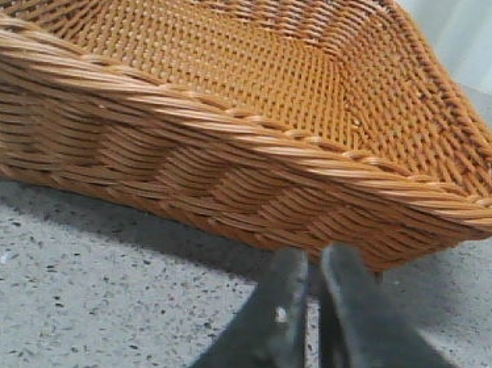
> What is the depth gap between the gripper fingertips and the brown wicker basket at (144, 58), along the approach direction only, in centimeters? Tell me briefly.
About 25.5 centimetres.
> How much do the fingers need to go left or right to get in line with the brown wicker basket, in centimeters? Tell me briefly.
Approximately 8.9 centimetres left.
